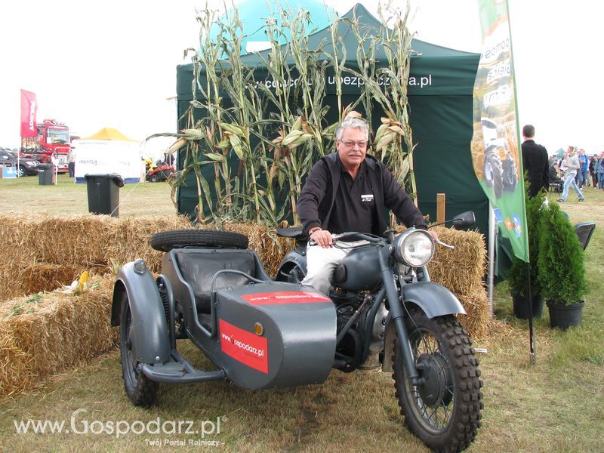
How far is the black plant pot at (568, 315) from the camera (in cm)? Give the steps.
Endpoints: (546, 303), (585, 303)
True size ~ 31.8 cm
Apparent size = 585 - 546 = 39 px
Focal length ~ 570 px
Distance = focal length * true size / apparent size = 570 * 31.8 / 39 = 464.8 cm
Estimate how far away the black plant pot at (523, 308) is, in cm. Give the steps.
Endpoints: (512, 306), (543, 306)
True size ~ 27.9 cm
Apparent size = 543 - 512 = 31 px
Distance = focal length * true size / apparent size = 570 * 27.9 / 31 = 513.0 cm
